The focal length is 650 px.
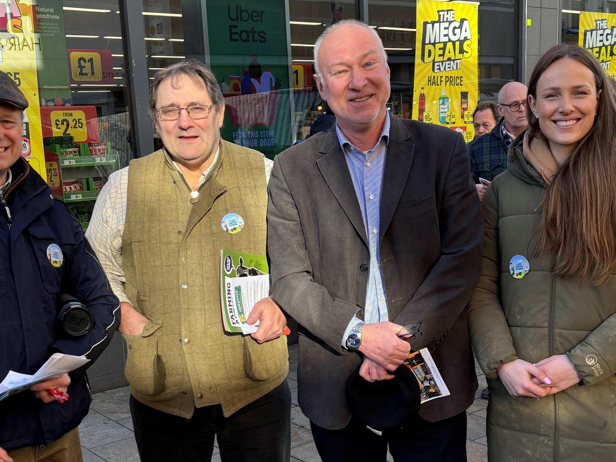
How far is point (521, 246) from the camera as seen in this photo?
7.42 ft

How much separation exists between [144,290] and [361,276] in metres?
0.86

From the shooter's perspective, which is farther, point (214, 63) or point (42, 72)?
point (214, 63)

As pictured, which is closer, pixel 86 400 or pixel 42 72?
pixel 86 400

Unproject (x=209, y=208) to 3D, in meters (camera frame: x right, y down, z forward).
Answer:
(-0.38, -0.09, 2.46)

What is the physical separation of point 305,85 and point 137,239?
4503 mm

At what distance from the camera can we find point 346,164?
89.6 inches

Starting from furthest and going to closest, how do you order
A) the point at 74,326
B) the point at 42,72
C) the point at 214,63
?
the point at 214,63 → the point at 42,72 → the point at 74,326

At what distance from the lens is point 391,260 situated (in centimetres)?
216

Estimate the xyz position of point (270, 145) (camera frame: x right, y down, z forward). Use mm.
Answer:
(-371, -850, 6438)

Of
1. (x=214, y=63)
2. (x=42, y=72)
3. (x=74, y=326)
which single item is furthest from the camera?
(x=214, y=63)

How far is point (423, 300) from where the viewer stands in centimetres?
208

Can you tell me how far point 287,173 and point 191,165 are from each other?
1.40 ft

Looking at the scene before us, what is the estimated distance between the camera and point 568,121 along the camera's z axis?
7.30 feet

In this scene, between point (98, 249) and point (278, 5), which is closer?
point (98, 249)

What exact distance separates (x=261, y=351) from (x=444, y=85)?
610cm

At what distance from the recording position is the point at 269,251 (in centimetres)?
231

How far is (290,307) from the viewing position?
7.05 ft

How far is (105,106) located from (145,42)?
65cm

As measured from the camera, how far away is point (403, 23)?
744cm

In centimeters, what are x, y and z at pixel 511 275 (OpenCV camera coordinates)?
(70, 16, 228)

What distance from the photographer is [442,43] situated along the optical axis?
7.81 m

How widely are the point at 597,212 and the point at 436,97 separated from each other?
590 centimetres
